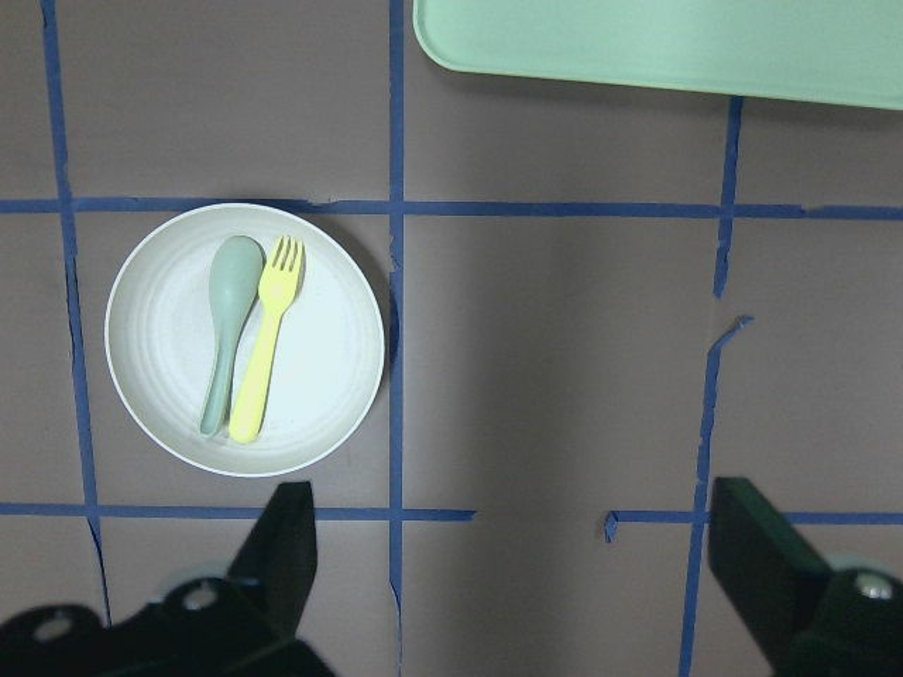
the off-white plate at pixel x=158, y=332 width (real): 19.6 cm
